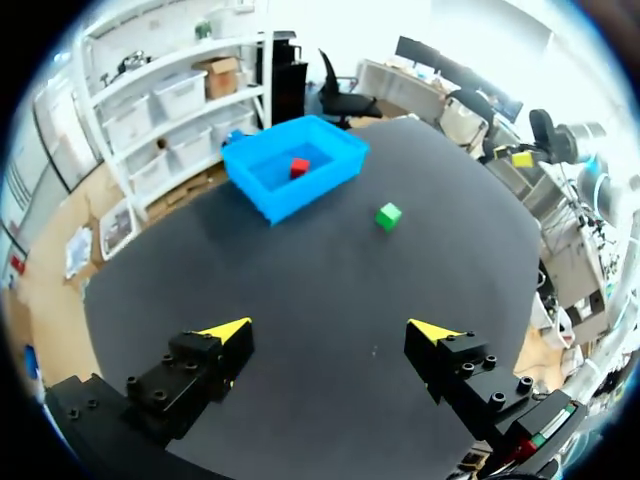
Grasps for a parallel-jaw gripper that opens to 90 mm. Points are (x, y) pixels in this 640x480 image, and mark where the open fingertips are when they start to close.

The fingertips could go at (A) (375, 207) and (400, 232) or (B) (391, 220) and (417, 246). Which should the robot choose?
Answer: A

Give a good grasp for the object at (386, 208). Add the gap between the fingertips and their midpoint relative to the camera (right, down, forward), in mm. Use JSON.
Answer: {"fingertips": [[367, 211], [403, 226]], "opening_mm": 71, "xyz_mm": [101, -46, 362]}

